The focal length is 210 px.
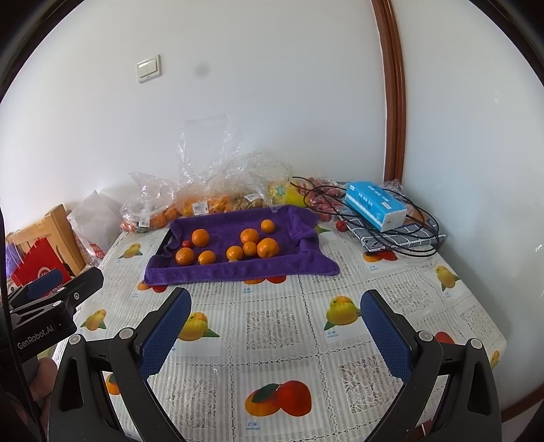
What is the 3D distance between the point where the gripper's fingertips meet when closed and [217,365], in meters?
0.208

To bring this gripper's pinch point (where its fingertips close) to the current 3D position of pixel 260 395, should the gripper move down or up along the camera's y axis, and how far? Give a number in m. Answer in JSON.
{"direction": "down", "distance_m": 0.173}

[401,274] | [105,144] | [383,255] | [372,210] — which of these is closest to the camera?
[401,274]

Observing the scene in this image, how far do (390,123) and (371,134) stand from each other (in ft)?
0.273

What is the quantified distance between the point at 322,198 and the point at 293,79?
388 millimetres

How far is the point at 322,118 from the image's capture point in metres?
0.597

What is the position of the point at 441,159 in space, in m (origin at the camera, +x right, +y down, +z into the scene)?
(0.461, -0.200, 0.423)

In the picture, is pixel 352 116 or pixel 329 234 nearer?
pixel 329 234

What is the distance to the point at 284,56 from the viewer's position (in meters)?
0.476

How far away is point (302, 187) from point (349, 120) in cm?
29.2

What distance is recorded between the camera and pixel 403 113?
1.714 ft

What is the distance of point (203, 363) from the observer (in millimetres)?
244

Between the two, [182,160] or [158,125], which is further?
[158,125]

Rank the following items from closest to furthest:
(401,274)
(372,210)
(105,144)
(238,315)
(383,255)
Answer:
(238,315), (401,274), (383,255), (372,210), (105,144)

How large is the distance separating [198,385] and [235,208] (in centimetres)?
47.1

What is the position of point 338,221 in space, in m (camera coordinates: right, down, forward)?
(0.152, -0.025, 0.499)

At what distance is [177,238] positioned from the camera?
49.1 cm

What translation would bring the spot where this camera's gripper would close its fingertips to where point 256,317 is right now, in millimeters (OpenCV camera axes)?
(-33, 102, 188)

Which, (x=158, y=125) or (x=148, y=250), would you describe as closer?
(x=148, y=250)

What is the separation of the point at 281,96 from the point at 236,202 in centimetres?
36.4

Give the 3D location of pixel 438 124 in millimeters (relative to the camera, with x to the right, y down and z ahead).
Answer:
(451, -296, 393)

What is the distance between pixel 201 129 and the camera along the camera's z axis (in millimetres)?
473

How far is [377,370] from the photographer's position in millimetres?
213

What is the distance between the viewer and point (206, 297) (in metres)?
0.355

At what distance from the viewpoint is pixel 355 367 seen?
0.225 m

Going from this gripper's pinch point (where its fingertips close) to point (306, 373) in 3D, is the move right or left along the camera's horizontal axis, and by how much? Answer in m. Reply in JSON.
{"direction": "right", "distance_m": 0.039}

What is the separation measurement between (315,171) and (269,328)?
55.4cm
